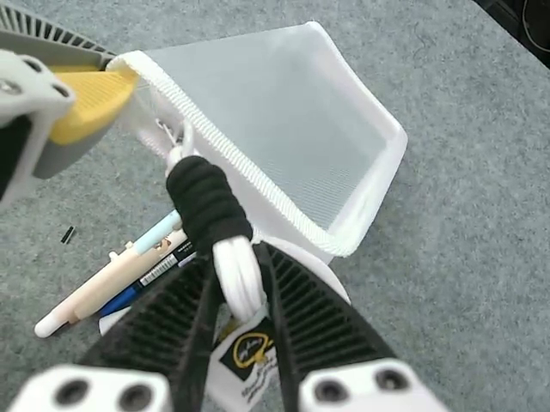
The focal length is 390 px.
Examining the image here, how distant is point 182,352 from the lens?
8.5 centimetres

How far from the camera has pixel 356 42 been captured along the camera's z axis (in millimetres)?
342

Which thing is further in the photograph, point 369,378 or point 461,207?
point 461,207

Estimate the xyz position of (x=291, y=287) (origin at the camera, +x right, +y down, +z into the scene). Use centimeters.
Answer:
(0.6, 2.3, 10.6)

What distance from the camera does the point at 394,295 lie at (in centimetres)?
30.2

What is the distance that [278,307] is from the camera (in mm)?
100

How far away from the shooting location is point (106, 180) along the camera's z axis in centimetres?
28.1

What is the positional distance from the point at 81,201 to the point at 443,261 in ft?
0.916

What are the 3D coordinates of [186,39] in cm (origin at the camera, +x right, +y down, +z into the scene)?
(-6.7, -13.1, 31.4)

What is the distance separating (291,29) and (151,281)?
0.711 ft

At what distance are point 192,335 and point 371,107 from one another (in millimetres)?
254

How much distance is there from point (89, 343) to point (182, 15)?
256mm

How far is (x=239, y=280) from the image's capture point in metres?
0.106

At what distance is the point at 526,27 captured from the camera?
3.575ft

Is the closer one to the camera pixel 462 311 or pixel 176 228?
pixel 176 228

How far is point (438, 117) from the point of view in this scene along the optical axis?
0.342 meters

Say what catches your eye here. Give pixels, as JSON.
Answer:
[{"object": "pouch", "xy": [275, 112]}]

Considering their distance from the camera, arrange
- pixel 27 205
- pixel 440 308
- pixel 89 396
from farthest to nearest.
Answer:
1. pixel 440 308
2. pixel 27 205
3. pixel 89 396
